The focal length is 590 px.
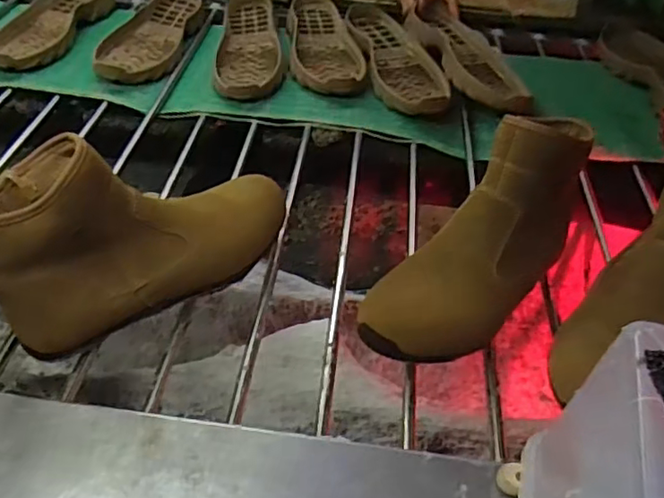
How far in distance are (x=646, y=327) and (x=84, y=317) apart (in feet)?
1.327

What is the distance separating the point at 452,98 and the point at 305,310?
369mm

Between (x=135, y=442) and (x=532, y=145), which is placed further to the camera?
(x=532, y=145)

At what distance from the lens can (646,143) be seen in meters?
0.844

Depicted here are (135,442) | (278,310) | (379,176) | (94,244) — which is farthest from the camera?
(379,176)

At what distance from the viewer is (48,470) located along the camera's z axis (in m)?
0.402

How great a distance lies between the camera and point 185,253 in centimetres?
51.3

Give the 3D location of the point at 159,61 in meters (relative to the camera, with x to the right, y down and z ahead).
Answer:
(-0.259, -0.281, 0.880)

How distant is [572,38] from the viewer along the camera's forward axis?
1.019 m

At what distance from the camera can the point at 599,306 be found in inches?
20.90

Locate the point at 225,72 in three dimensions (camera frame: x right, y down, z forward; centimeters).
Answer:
(-15.6, -25.8, 86.1)

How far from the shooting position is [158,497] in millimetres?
393

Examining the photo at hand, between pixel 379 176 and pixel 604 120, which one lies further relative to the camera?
pixel 379 176

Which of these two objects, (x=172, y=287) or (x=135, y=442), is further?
(x=172, y=287)

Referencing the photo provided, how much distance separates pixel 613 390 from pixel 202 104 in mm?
657

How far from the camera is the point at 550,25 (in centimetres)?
103.0

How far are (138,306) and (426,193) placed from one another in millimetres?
690

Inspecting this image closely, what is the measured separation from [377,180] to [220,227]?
0.544 m

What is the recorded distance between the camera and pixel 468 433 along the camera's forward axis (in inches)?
22.93

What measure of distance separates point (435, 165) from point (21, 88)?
0.674m

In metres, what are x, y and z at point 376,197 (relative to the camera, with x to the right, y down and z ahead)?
(0.076, -0.088, 1.027)

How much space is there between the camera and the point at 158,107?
2.615ft

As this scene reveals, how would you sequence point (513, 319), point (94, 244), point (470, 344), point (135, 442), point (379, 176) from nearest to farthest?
point (135, 442)
point (94, 244)
point (470, 344)
point (513, 319)
point (379, 176)
